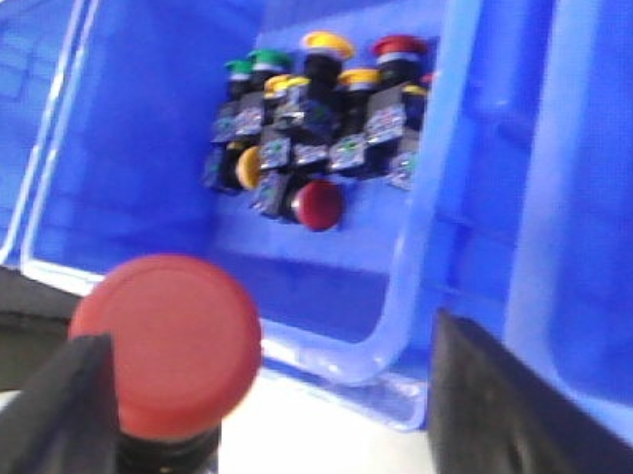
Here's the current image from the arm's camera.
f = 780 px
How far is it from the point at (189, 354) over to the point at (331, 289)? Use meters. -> 0.414 metres
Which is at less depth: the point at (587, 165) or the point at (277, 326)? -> the point at (587, 165)
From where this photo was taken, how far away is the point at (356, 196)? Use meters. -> 0.574 metres
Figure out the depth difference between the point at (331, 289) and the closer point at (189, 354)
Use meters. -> 0.412 metres
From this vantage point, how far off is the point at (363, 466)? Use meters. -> 0.485 metres
